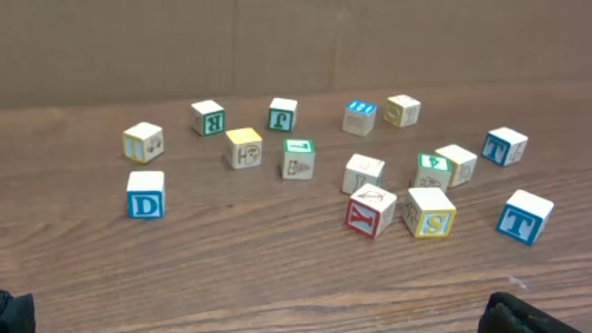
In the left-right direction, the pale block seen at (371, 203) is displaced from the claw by 10.9 centimeters to the right.
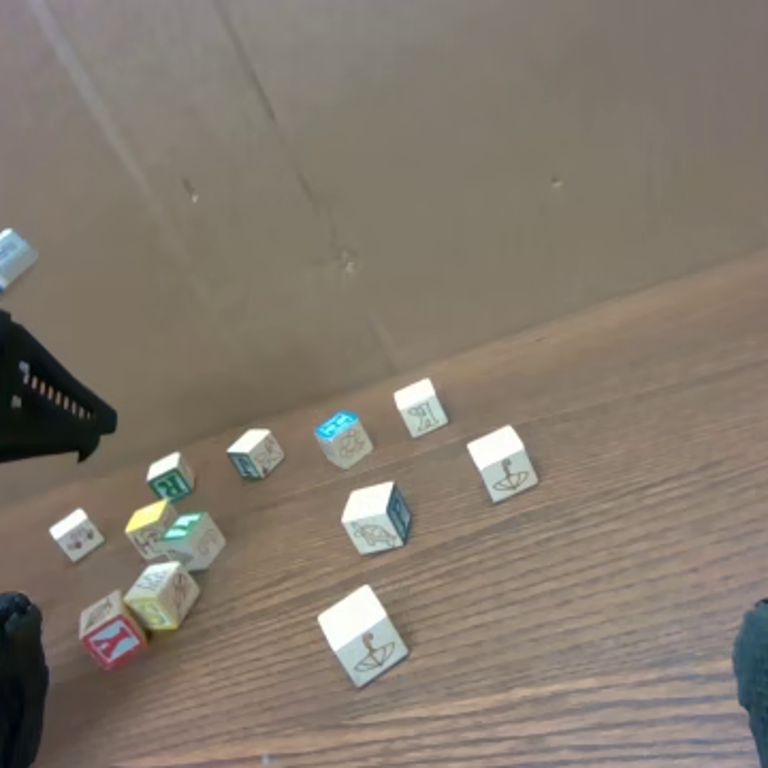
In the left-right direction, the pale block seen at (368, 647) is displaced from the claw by 2.0 centimeters to the left.
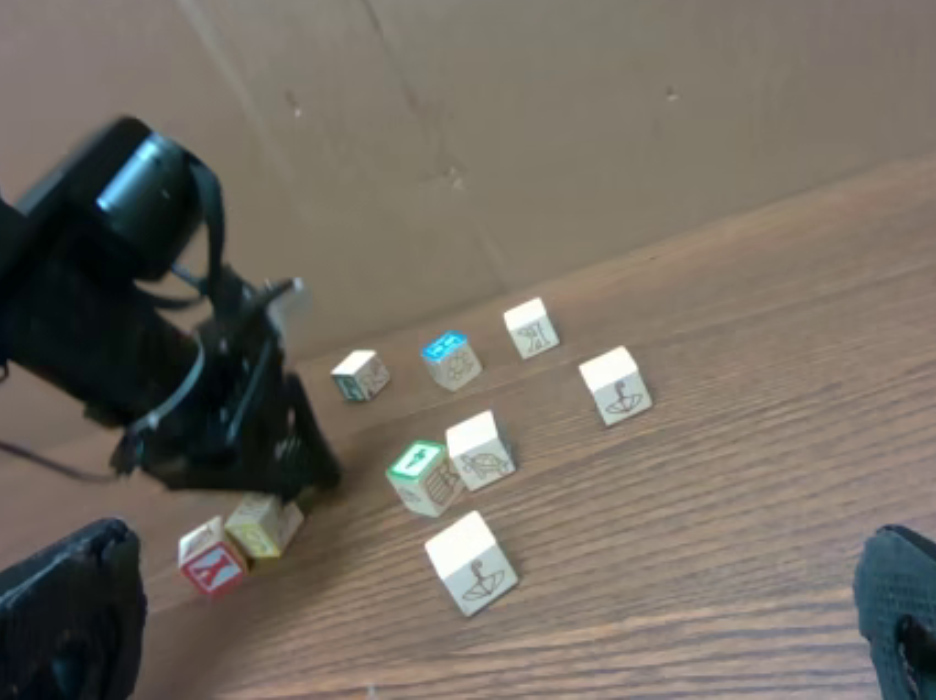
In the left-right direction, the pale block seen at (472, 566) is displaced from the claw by 2.2 centimeters to the left.
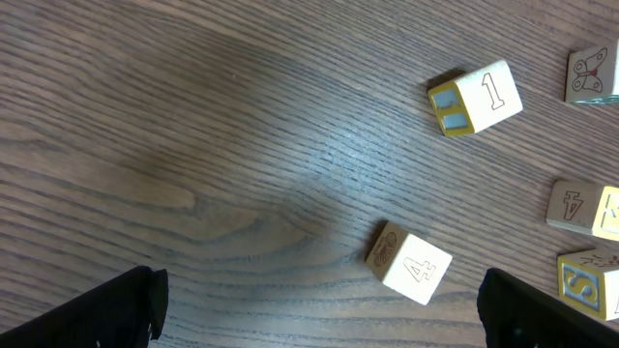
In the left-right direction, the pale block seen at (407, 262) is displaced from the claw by 5.1 centimeters to the right.
